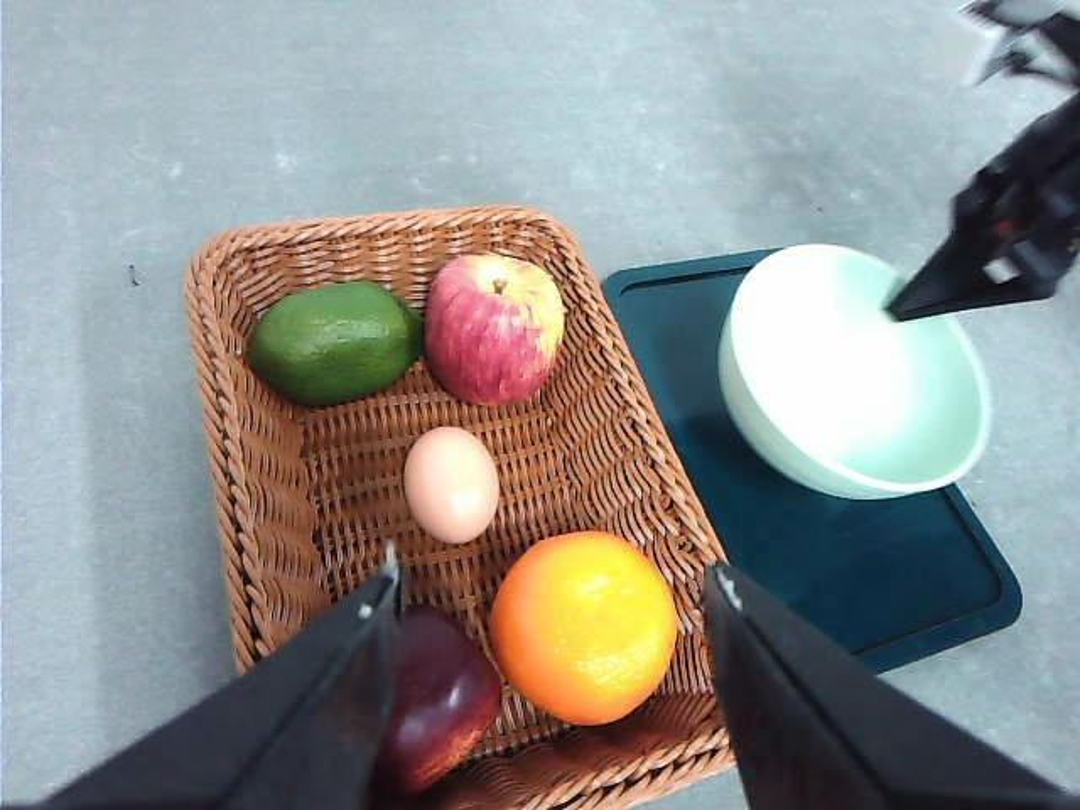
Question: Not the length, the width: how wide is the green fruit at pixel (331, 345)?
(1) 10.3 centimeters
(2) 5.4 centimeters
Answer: (2)

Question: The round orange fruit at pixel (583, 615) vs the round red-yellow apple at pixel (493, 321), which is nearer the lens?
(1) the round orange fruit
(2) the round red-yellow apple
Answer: (1)

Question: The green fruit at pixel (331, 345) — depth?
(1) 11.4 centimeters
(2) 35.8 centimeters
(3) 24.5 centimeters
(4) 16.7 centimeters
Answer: (2)

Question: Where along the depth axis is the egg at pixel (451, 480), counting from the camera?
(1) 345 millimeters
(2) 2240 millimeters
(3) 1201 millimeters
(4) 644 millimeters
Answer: (1)

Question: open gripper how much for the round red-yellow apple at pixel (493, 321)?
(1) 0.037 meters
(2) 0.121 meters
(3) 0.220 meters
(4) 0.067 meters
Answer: (4)

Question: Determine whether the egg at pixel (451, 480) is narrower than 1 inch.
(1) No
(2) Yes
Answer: (1)

